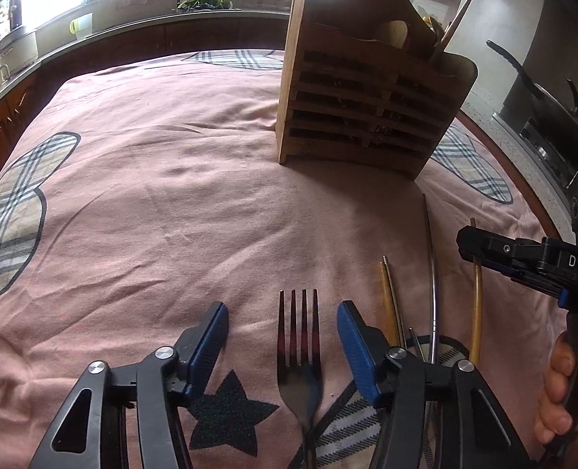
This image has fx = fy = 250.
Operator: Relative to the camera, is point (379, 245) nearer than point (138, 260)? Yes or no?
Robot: no
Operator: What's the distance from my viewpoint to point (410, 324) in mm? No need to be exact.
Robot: 132 millimetres
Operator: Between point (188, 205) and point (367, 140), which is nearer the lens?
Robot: point (188, 205)
